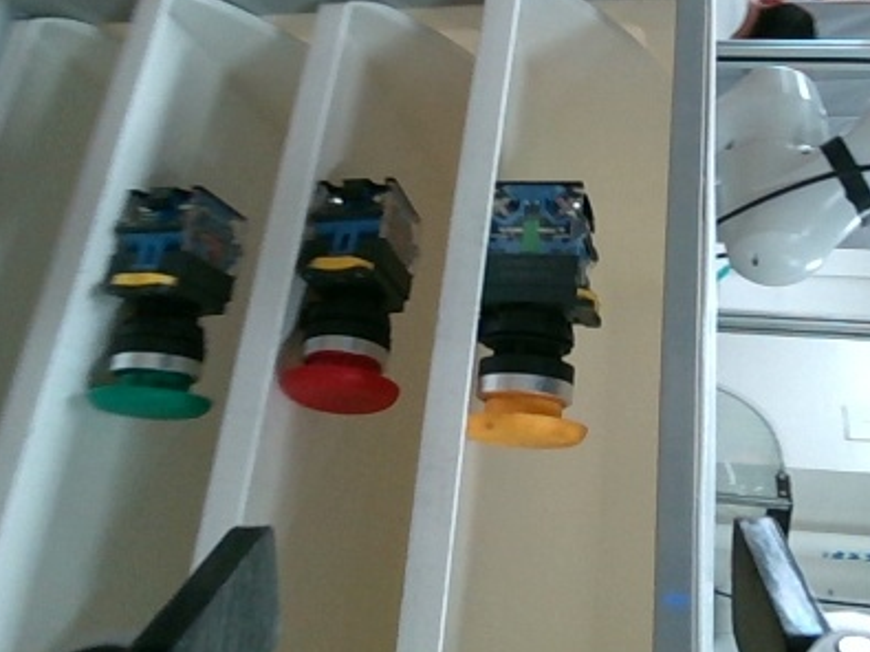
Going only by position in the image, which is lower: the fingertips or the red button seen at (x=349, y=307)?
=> the fingertips
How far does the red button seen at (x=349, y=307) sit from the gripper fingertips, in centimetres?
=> 13.6
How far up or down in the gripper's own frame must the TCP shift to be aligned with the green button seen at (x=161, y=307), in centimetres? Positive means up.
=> 2.3
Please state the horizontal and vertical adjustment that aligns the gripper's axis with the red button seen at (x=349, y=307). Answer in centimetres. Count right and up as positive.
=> (-6.0, 2.5)
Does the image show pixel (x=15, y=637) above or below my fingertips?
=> below
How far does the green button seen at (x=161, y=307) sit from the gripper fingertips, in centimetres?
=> 18.5
